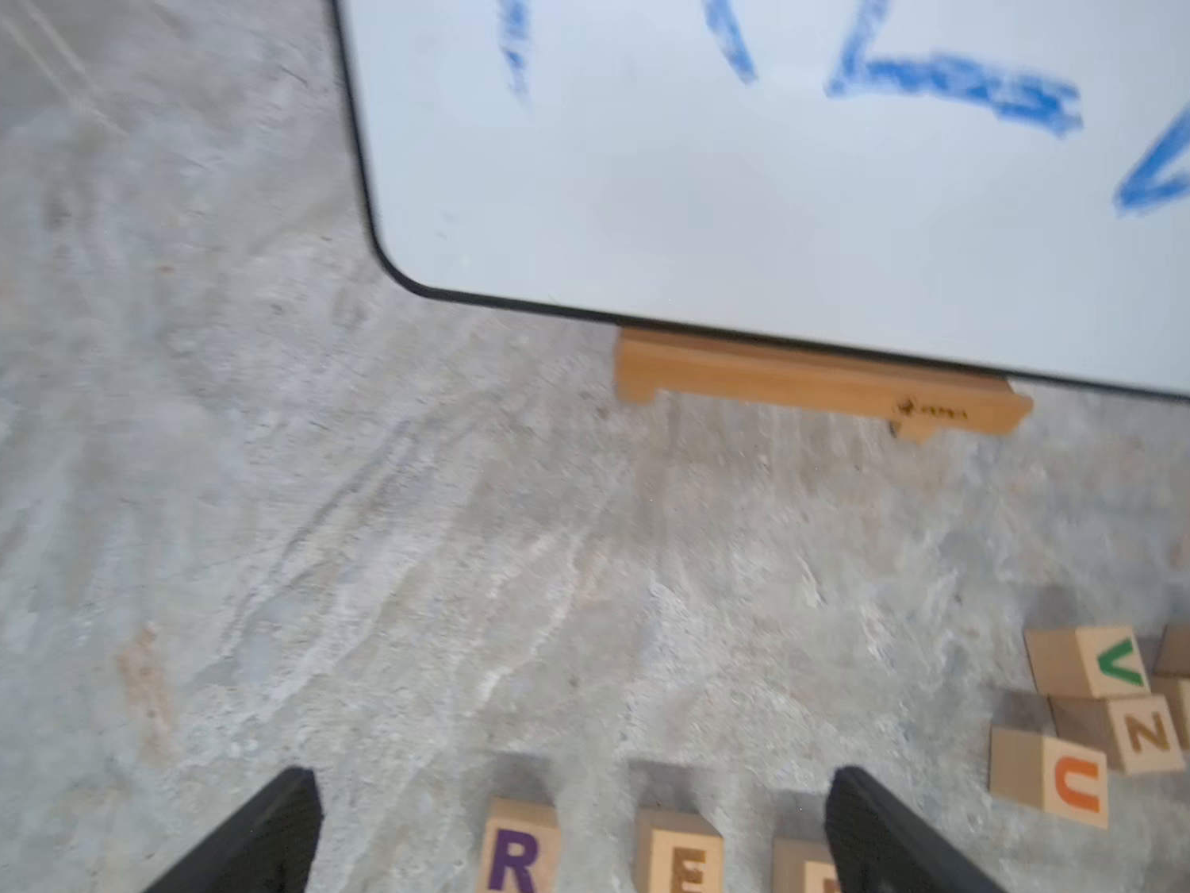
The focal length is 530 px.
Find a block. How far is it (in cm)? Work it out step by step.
Pixel: (1049, 775)
Edge pixels: (1040, 809), (1061, 740)
Size in the image = √((1061 - 1040)² + (809 - 740)²) = 72 px
True size ≈ 3.0 cm
Distance from the camera = focal length × true size / size in the image = 530 × 3.0 / 72 = 22.1 cm
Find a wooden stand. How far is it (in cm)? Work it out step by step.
Pixel: (922, 398)
Edge pixels: (615, 362), (1023, 418)
Size in the image = √((1023 - 615)² + (418 - 362)²) = 412 px
True size ≈ 19.3 cm
Distance from the camera = focal length × true size / size in the image = 530 × 19.3 / 412 = 24.8 cm
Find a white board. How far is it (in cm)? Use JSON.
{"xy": [1023, 186], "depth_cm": 19.6}
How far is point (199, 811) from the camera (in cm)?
22.9
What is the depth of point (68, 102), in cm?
31.3
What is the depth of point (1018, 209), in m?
0.202
